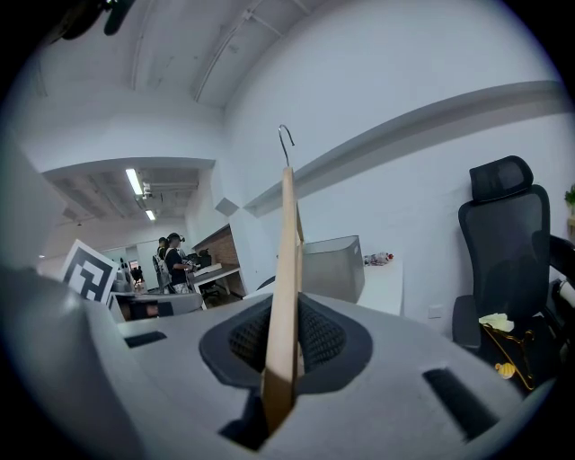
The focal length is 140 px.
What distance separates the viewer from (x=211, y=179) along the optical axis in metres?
1.595

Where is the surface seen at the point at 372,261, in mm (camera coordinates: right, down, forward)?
(506, 212, 721)

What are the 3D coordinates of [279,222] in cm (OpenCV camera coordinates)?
(-7.9, -4.1, 131.5)

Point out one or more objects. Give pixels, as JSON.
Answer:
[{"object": "hanger", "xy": [284, 296]}]

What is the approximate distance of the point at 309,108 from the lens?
724 millimetres

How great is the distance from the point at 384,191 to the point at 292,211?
0.801m

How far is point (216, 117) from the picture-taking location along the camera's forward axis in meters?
1.486

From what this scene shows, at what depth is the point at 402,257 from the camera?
640mm

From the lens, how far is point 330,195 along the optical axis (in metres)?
0.916

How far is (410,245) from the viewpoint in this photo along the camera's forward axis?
60.9 centimetres

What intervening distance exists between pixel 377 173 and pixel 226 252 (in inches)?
104.18

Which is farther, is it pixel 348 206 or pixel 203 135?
pixel 203 135

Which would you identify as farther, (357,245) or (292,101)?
(292,101)

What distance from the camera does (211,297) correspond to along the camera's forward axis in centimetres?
274.1

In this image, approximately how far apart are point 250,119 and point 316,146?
94.3 cm

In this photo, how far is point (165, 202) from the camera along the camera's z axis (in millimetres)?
3816

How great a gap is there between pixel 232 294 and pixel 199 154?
2.809 m

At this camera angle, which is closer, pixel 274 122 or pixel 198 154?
pixel 274 122
